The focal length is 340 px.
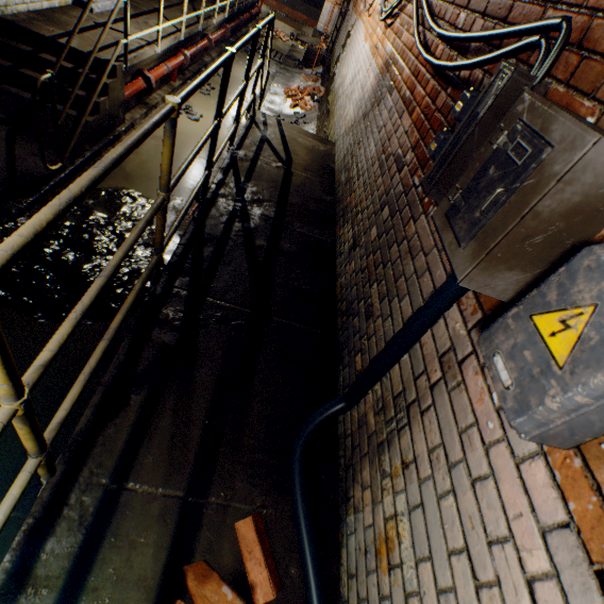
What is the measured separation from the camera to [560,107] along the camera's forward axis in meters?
0.90

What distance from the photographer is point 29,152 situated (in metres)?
4.00

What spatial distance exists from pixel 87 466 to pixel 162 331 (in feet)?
2.68

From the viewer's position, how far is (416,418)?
4.74 feet

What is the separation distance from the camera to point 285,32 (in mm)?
15446

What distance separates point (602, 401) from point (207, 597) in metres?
1.54

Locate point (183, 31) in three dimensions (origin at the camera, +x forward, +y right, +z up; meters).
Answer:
(6.33, -2.25, 5.17)

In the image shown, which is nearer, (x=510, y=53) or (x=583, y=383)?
(x=583, y=383)

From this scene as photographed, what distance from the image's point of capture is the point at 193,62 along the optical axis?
26.0 feet

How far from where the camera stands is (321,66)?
11.3m

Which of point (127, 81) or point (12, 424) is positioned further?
point (127, 81)

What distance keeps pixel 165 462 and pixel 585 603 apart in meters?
1.63

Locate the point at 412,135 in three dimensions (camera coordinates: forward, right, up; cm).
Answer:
(234, 77, 117)

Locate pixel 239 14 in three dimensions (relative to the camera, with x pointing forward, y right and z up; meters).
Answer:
(11.48, -2.15, 10.01)

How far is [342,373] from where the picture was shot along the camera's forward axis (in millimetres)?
2360

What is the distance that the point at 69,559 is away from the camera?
1397 millimetres

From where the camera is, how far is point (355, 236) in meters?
2.96

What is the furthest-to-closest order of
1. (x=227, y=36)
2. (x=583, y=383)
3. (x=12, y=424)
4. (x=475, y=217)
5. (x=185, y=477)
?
1. (x=227, y=36)
2. (x=12, y=424)
3. (x=185, y=477)
4. (x=475, y=217)
5. (x=583, y=383)

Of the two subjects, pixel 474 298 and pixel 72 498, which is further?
pixel 72 498

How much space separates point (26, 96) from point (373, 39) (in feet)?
15.2

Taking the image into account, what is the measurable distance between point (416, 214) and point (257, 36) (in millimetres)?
2785

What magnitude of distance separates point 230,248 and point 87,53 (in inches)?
151

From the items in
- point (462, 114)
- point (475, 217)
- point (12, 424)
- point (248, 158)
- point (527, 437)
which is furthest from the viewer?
point (248, 158)
